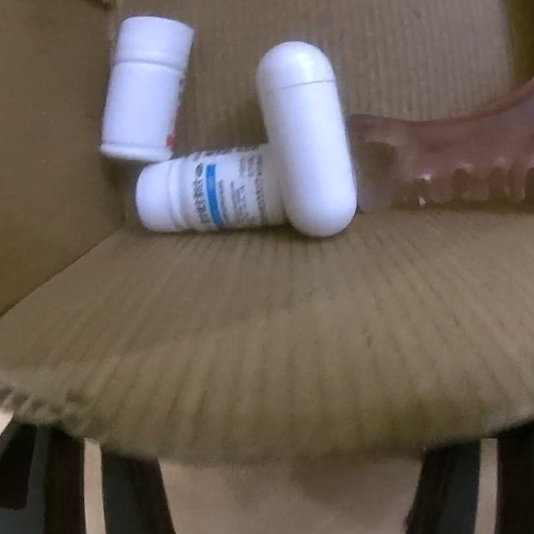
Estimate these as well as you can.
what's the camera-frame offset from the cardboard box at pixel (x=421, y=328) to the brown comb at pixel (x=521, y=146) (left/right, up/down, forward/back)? right 0.060m / up 0.043m / forward 0.047m
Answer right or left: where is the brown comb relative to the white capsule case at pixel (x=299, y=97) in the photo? right
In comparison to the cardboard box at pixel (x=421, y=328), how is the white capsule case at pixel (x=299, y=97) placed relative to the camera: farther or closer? farther
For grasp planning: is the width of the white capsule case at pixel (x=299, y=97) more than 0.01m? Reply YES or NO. YES
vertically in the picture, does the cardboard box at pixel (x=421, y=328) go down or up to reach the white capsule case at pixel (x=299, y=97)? up
